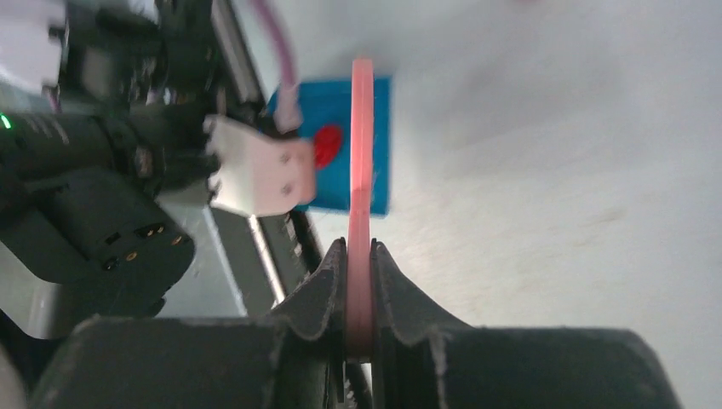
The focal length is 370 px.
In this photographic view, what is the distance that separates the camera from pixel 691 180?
0.802 feet

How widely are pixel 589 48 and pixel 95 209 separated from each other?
1.031ft

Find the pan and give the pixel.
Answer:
(380, 136)

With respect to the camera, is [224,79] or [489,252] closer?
[489,252]

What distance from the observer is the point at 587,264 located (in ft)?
0.933

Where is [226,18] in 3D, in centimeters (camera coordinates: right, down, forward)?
(-15.1, -20.5, 40.1)

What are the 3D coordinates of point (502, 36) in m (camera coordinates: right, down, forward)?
(0.106, -0.129, 0.279)

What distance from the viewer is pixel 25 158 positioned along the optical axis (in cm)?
16.8

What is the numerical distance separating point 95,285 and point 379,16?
0.948 feet

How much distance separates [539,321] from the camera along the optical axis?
0.310m

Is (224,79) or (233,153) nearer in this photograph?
(233,153)

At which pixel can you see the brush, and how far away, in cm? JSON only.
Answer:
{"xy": [361, 153], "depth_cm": 16.4}

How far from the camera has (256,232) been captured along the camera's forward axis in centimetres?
43.8

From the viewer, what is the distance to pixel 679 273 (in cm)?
25.8

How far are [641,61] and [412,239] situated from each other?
0.218m

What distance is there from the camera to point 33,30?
10.49 inches

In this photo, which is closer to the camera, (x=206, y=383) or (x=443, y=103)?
(x=206, y=383)

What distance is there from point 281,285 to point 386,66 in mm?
274

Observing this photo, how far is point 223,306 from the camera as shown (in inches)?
19.35
